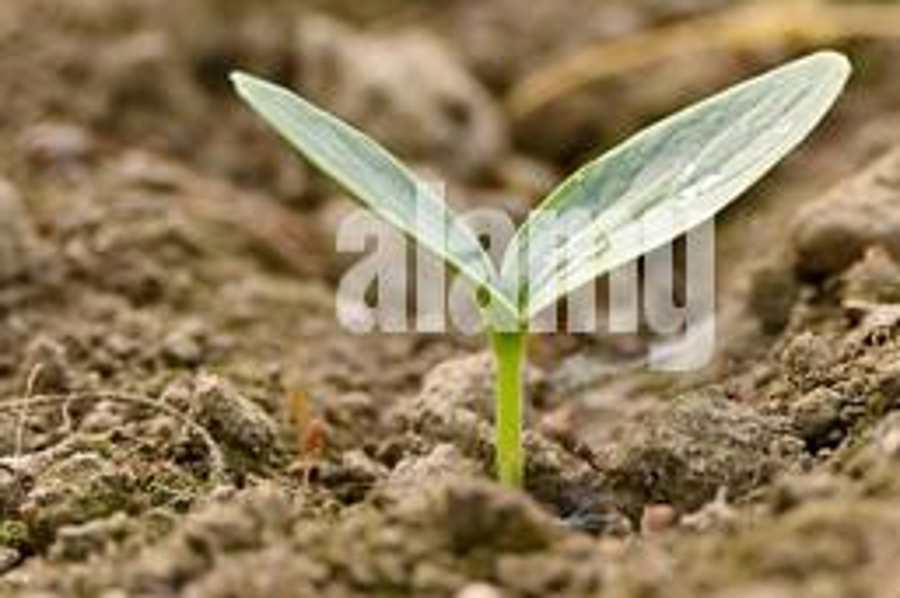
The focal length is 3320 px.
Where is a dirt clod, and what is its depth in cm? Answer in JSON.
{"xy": [870, 215], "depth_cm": 36.0}
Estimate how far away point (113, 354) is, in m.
0.359
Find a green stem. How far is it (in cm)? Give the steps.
Pixel: (509, 403)
Opposite edges: (509, 330), (516, 487)
Apparent size = sqrt((516 - 509)**2 + (487 - 330)**2) = 157 px
Real size ~ 1.5 cm
Depth = focal length * real size / apparent size = 3320 * 1.5 / 157 = 31.7 cm
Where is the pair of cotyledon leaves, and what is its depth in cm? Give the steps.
Pixel: (593, 197)
Opposite edges: (355, 197), (824, 113)
Apparent size = sqrt((824 - 355)**2 + (197 - 113)**2) = 476 px
Real size ~ 4.6 cm
Depth = focal length * real size / apparent size = 3320 * 4.6 / 476 = 32.1 cm
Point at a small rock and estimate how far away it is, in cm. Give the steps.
Pixel: (404, 96)
Opposite edges: (299, 33), (502, 148)
Apparent size = sqrt((502 - 299)**2 + (148 - 33)**2) = 233 px
Real size ~ 2.9 cm
Depth = focal length * real size / apparent size = 3320 * 2.9 / 233 = 41.3 cm
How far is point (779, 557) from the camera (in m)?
0.293
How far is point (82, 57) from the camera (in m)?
0.413
